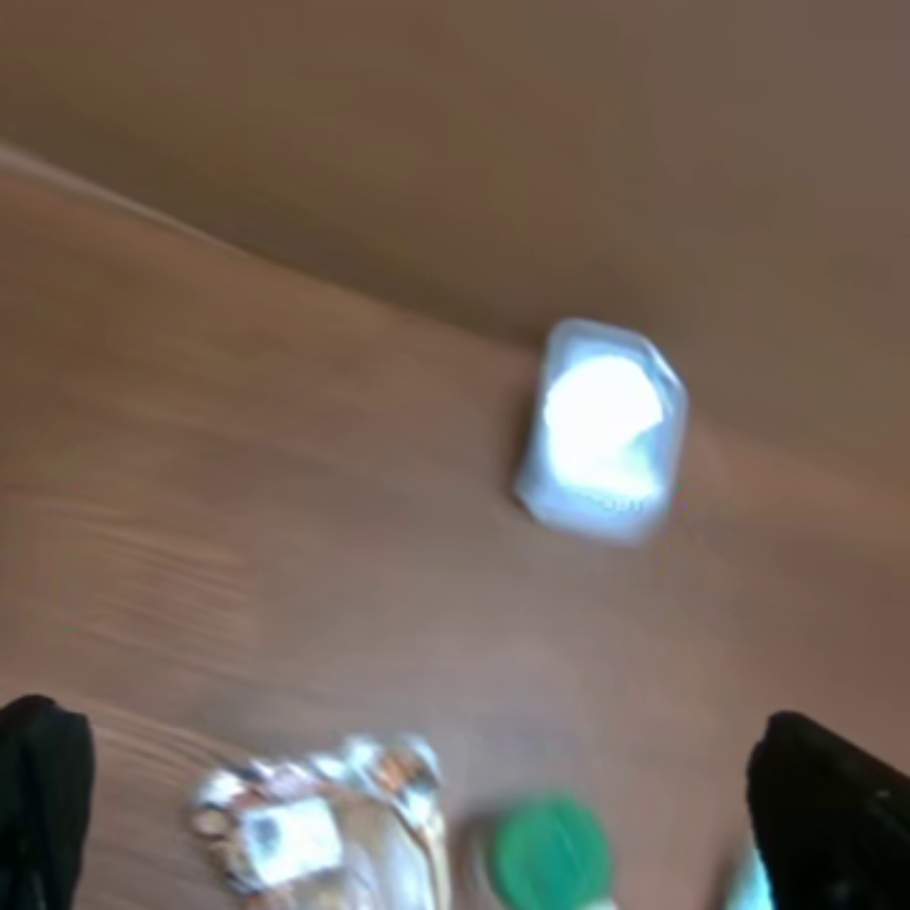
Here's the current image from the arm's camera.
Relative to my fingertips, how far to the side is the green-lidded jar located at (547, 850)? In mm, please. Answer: right: 74
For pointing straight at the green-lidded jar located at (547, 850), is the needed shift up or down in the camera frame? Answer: down
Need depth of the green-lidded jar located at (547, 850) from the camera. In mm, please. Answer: 444
